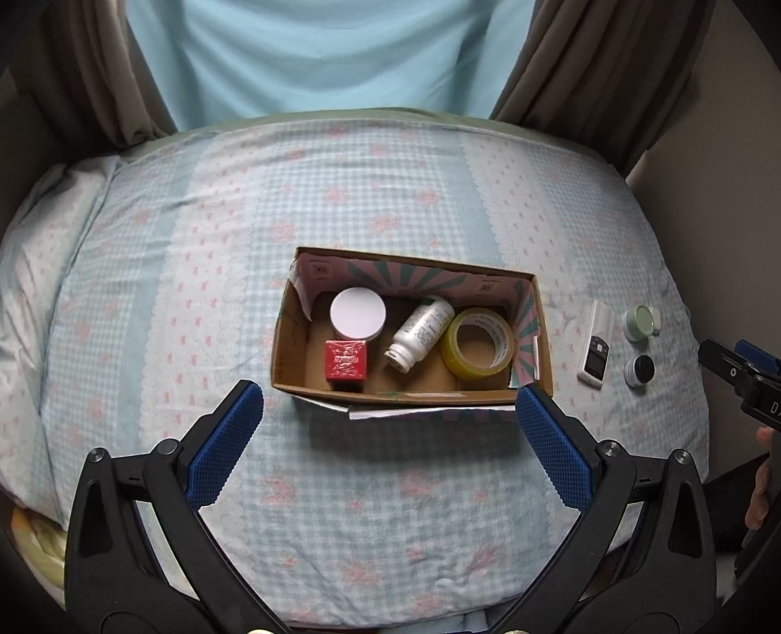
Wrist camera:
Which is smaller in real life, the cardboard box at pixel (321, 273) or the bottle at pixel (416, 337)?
The bottle
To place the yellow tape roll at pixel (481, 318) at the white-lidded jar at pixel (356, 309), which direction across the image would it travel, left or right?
Left
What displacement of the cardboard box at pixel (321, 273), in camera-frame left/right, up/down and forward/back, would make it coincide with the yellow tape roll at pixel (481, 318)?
223 mm to the right; 61 mm down; 18 mm forward
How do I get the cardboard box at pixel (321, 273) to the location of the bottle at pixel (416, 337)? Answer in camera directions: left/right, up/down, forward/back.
125 mm to the right; 83 mm down; 22 mm back
